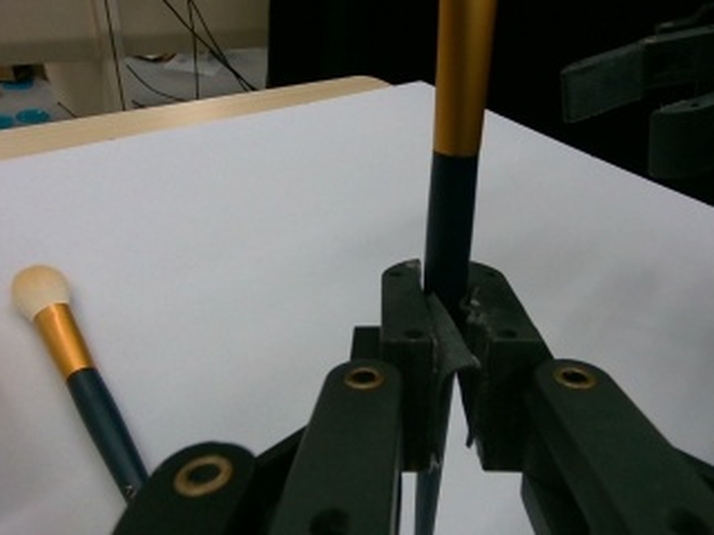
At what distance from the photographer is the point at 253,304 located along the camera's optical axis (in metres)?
0.275

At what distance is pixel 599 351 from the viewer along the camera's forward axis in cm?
27.7

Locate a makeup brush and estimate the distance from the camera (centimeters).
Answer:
(460, 123), 8.3 centimeters

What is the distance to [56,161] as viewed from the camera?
1.198 ft

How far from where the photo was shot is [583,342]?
0.928ft

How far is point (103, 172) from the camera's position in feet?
1.184

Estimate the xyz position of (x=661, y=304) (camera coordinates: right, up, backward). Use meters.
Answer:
(0.211, -0.026, -0.317)

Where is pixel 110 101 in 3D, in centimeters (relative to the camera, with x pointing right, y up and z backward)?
(-76.5, 51.9, -157.7)

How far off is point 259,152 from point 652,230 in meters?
0.343

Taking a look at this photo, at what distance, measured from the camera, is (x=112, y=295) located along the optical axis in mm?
267

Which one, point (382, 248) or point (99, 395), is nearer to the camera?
point (99, 395)

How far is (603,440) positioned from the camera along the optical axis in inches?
2.17

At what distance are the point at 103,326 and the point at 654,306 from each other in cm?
33.5

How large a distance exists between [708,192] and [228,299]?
2.805 ft

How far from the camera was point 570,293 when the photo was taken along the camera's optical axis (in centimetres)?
31.9

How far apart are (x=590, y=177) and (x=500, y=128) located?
0.121 m

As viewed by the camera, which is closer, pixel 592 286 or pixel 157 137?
pixel 592 286

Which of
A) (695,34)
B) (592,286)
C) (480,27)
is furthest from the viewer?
(592,286)
